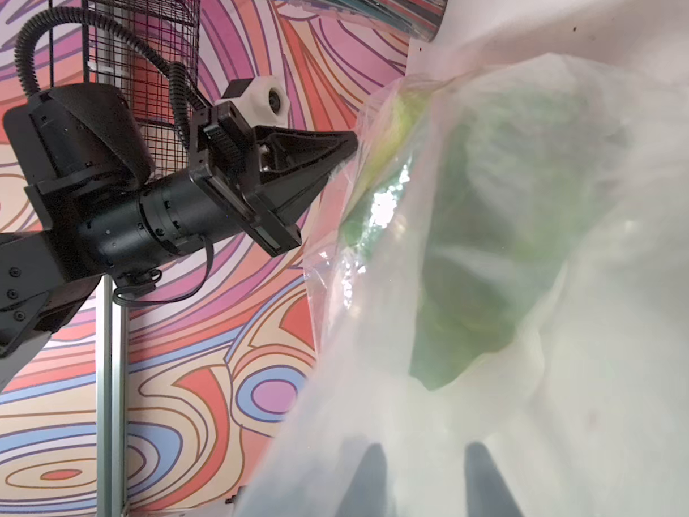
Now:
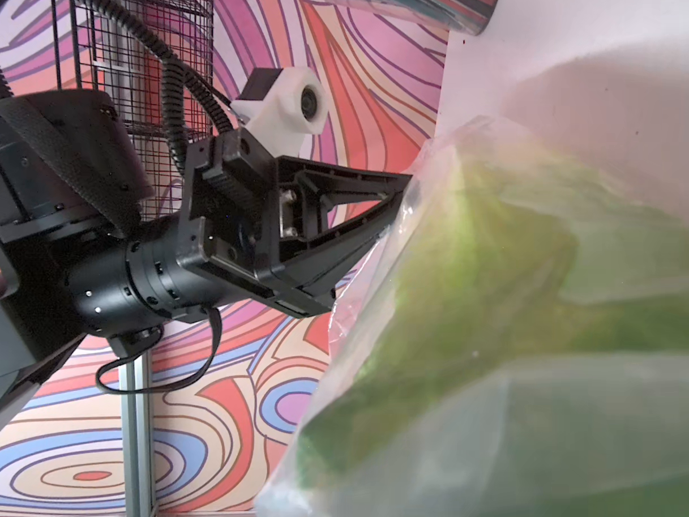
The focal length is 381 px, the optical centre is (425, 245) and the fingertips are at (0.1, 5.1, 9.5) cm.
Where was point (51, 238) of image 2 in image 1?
[77, 194]
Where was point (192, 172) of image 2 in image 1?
[196, 128]
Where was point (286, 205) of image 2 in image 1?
[262, 155]
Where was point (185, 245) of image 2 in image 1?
[195, 166]
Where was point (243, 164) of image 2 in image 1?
[232, 123]
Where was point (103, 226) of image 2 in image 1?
[118, 184]
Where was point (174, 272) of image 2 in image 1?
[179, 205]
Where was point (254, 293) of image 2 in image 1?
[240, 222]
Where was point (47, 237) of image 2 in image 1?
[73, 193]
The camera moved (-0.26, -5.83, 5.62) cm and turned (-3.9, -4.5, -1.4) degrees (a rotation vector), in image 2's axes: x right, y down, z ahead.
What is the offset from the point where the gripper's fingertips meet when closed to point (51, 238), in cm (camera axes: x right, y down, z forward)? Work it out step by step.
Same point in image 1: (77, 194)
Lens distortion: small
Corrected for the turn = (77, 194) rotated by (3.9, 4.5, 1.4) degrees = (126, 164)
Disparity in x = 126 - 51 = 75 px
Pixels from centre = 126 - 425 = -299 px
Depth = (focal length * move right - pixels from centre * move ahead) / disparity = (381 * (-0.26) - (-299) * 5.62) / 75 = (-99.06 - (-1680.38)) / 75 = 1581.32 / 75 = 21.1 cm
Right of the camera = (x - centre x) * depth / focal length = (51 - 425) * 21.1 / 381 = -20.7 cm
Down from the camera = (y - centre y) * depth / focal length = (238 - 245) * 21.1 / 381 = -0.4 cm
Offset = (right, down, depth) - fingertips = (-20.7, -0.4, 21.1) - (0.1, 5.1, 9.5) = (-20.8, -5.5, 11.6) cm
Between the fingers? no
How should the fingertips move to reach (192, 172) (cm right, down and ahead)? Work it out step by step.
Same point in image 1: (196, 128)
Lens distortion: small
Corrected for the turn = (196, 128) rotated by (3.9, 4.5, 1.4) degrees = (233, 100)
Disparity in y = 100 - 172 = -72 px
Pixels from centre = 100 - 245 = -145 px
Depth = (focal length * move down - pixels from centre * move ahead) / disparity = (381 * (-5.83) - (-145) * 5.62) / (-72) = (-2221.23 - (-814.9)) / (-72) = -1406.33 / (-72) = 19.5 cm
Right of the camera ≈ -11.9 cm
Down from the camera ≈ -3.4 cm
Offset = (right, down, depth) - fingertips = (-11.9, -3.4, 19.5) - (0.1, 5.1, 9.5) = (-12.0, -8.5, 10.0) cm
Between the fingers? no
